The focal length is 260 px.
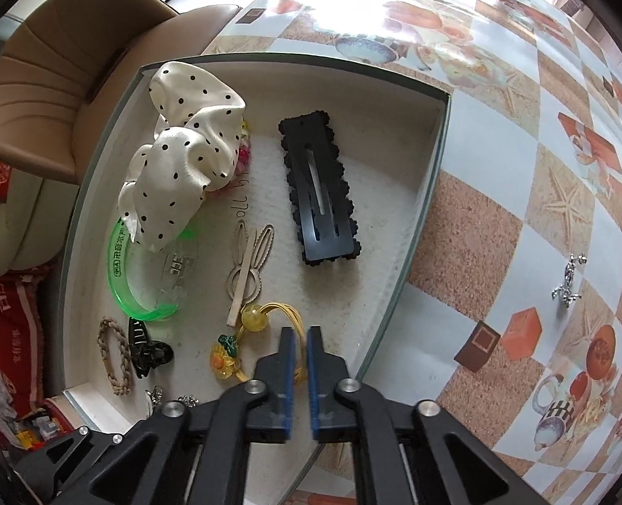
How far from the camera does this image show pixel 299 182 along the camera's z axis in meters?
0.13

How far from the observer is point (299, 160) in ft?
0.42

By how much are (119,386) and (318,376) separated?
18.2 centimetres

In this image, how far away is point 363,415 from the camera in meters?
0.06

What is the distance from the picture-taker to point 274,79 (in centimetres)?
12.5

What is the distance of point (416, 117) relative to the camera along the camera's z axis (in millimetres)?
114

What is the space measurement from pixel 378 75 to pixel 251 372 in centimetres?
16.7

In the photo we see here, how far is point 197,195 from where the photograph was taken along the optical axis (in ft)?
0.33

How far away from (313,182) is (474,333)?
0.12 m

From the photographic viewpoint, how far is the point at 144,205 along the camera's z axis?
3.93 inches

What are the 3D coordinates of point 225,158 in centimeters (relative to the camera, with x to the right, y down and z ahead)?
(-3.8, -4.3, 10.9)

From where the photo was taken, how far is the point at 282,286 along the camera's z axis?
131 millimetres

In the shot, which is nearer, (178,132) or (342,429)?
(342,429)

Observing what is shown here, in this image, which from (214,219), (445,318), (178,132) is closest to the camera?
(178,132)

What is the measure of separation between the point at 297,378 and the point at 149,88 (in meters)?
0.16

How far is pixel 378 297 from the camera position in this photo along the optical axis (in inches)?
4.82

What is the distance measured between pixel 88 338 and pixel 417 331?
0.850ft

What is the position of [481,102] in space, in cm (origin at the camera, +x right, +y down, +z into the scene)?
(10.9, -9.7, 12.0)

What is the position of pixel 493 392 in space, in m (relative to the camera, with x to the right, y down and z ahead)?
(0.109, 0.079, 0.108)

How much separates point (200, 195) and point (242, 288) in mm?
54

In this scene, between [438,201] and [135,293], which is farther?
[135,293]

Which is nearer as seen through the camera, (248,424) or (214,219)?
(248,424)

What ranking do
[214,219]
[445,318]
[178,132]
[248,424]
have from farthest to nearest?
[214,219] > [445,318] > [178,132] > [248,424]
